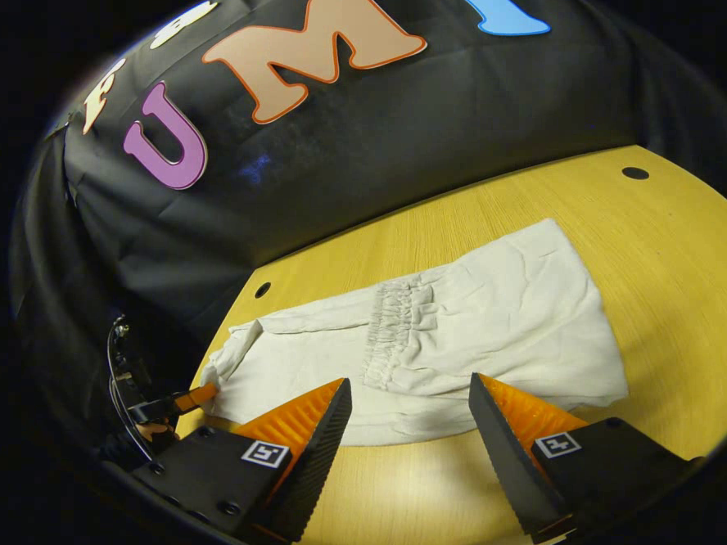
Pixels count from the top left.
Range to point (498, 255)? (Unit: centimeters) Approx. 26.7 cm.
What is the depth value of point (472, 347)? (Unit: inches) Approx. 8.4 in.
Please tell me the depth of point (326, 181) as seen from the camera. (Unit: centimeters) Approx. 53.4 cm.
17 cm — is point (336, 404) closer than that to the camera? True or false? True.
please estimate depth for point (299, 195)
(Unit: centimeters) Approx. 56.3 cm.
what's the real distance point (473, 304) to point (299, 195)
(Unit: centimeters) Approx. 47.1 cm.
